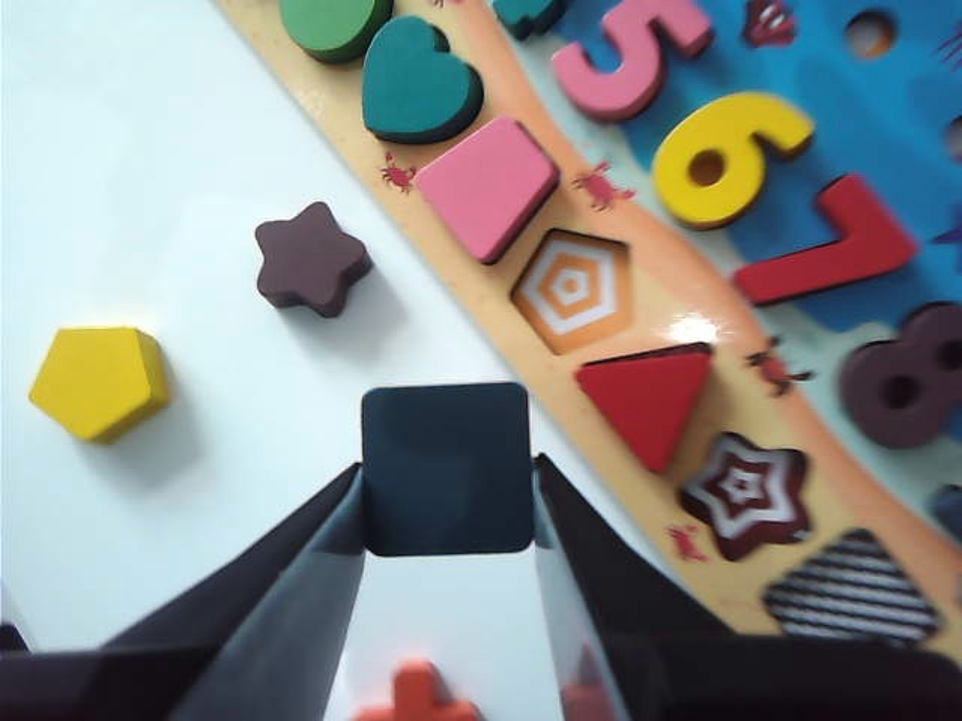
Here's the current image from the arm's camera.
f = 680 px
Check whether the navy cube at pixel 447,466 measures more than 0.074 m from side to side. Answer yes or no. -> No.
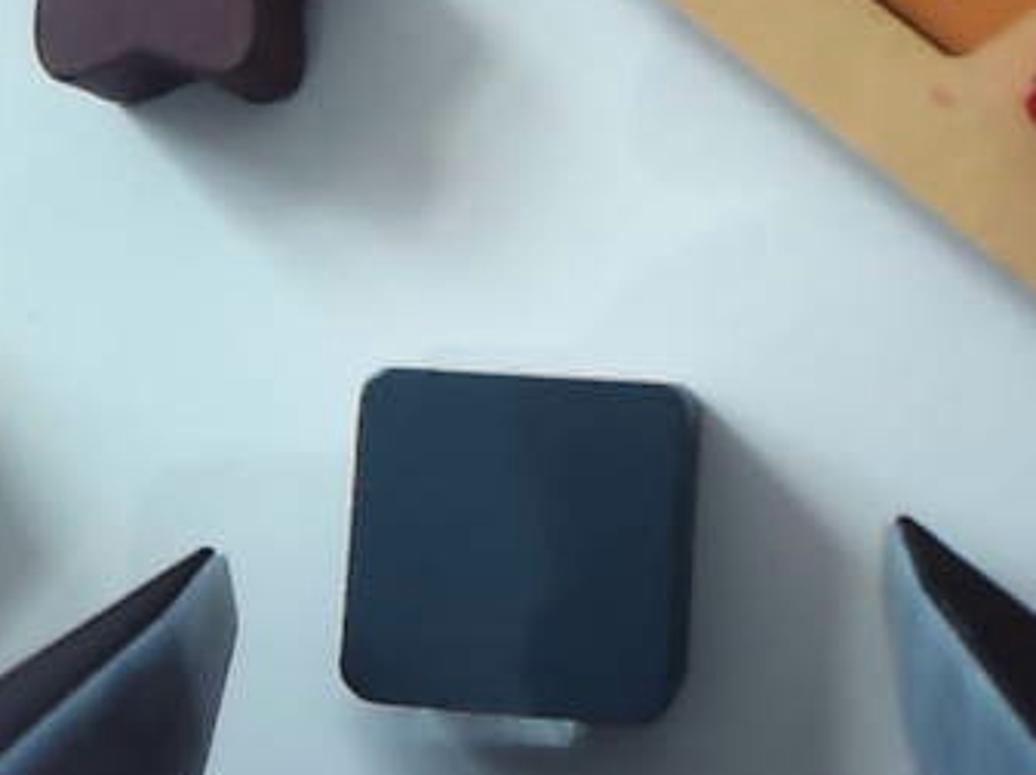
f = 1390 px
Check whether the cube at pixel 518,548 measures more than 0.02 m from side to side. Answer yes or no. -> Yes.
